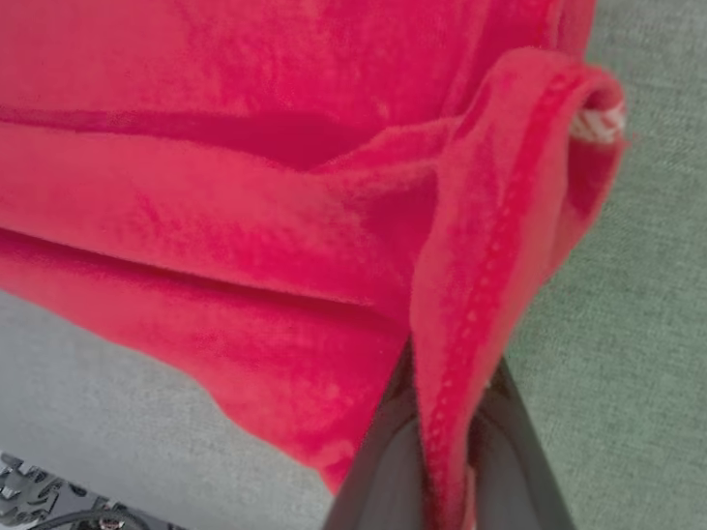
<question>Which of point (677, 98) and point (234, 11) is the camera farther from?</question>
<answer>point (234, 11)</answer>
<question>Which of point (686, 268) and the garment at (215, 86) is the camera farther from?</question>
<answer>the garment at (215, 86)</answer>
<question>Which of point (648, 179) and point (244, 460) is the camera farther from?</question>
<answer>point (244, 460)</answer>
